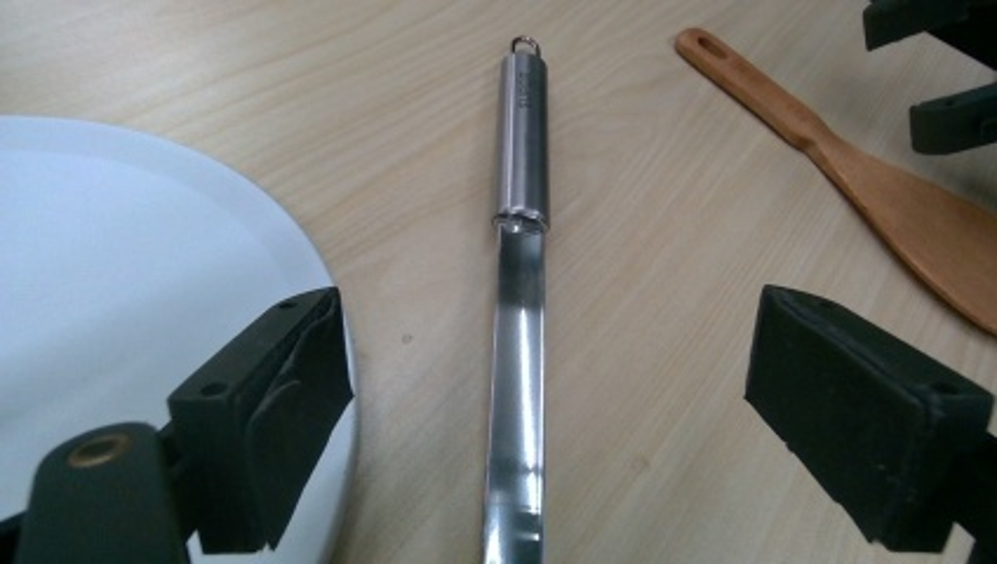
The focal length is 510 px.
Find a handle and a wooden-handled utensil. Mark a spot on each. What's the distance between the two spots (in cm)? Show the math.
Handle: at (791, 118), depth ≈ 25.0 cm
Wooden-handled utensil: at (937, 229), depth ≈ 23.2 cm
Difference across the image ≈ 8.0 cm
Depth difference = 25.0 - 23.2 = 1.8 cm
Distance = √(difference across the image² + depth difference²) = √(8.0² + 1.8²) = 8.2 cm
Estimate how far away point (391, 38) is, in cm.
23.7
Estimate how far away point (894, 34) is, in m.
0.252
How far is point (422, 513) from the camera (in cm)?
14.0
